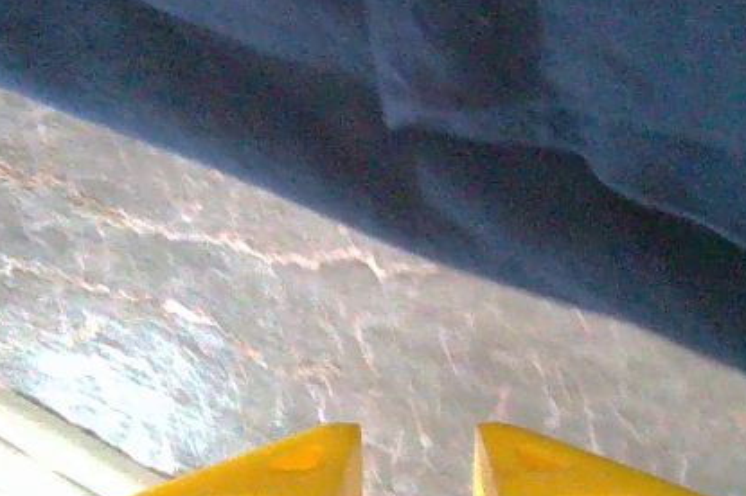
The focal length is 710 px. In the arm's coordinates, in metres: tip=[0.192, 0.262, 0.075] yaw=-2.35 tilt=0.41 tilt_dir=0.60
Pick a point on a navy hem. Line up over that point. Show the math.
Navy hem: pixel (628, 247)
Going straight down, the gripper lands at: (535, 265)
Offset right in the image ≈ 0.018 m
Offset up in the image ≈ 0.008 m
Image right, in the arm's axes = (cos(yaw), sin(yaw)) = (cos(-2.35), sin(-2.35)) = (-0.703, -0.711)
Image up, in the arm's axes = (-sin(yaw), cos(yaw)) = (0.711, -0.703)
Move = offset right × image right + offset up × image up = 0.018 × (-0.703, -0.711) + 0.008 × (0.711, -0.703) = (-0.007, -0.018) m
New position = tip + move = (0.192, 0.262) + (-0.007, -0.018) = (0.185, 0.244) m
Distance to move = √((-0.007)² + (-0.018)²) = 0.019 m
Lined up before the move (within 0.02 m)? 0.019 < 0.02, so yes
